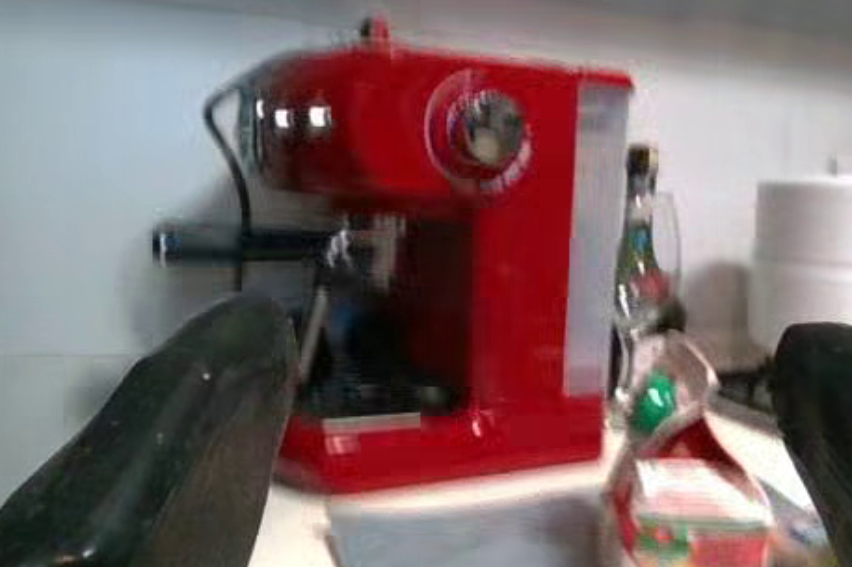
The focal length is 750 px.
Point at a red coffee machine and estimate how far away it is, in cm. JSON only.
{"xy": [469, 170], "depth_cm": 47.5}
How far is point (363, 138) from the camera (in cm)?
44.4
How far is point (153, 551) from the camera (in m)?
0.06
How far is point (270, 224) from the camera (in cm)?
59.1
